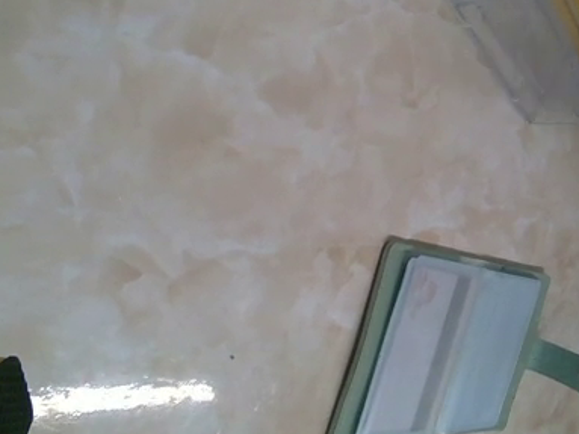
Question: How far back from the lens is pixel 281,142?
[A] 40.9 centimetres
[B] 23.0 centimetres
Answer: B

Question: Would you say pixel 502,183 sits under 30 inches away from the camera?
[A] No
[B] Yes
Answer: B

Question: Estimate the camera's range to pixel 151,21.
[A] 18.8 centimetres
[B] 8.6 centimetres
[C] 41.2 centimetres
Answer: A

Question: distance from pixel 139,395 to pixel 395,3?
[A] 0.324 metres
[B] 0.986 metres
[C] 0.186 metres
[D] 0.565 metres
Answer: C

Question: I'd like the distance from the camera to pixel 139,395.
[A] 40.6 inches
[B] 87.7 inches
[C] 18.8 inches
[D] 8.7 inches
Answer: D

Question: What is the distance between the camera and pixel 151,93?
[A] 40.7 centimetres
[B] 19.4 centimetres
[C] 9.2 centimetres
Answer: B

